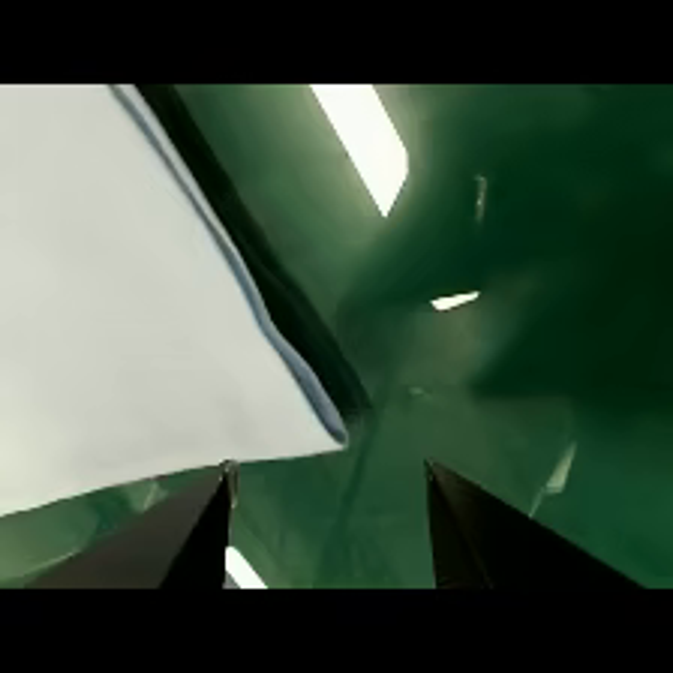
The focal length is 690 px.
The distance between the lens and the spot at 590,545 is 204 millimetres.
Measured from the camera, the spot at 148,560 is 113 millimetres away.
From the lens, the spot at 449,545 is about 158 millimetres away.
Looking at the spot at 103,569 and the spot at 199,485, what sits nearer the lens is the spot at 103,569.
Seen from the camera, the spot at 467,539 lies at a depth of 141 millimetres.
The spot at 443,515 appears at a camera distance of 164 millimetres.
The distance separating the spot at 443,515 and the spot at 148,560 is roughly 78 millimetres.
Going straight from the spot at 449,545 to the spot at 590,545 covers 70 millimetres.
